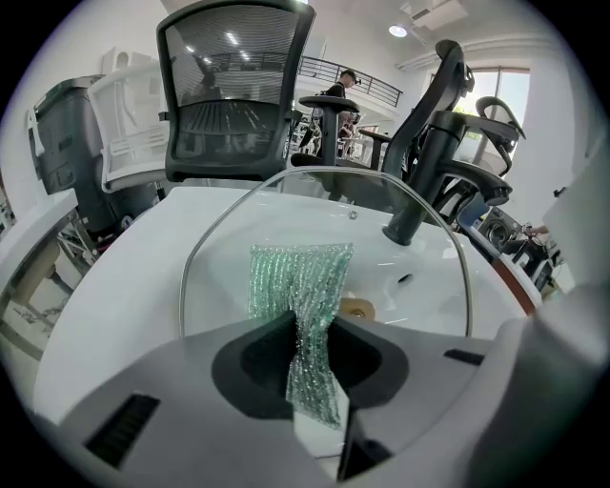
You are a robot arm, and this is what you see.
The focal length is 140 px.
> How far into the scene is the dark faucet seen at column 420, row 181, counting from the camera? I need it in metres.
0.138 m
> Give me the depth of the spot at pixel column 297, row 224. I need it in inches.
6.4 in
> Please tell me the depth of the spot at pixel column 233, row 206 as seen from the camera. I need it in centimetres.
11.6 cm
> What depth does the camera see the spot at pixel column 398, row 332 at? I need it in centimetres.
6.3 cm
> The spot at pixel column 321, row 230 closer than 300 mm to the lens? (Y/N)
Y
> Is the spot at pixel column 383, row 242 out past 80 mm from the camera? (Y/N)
Y
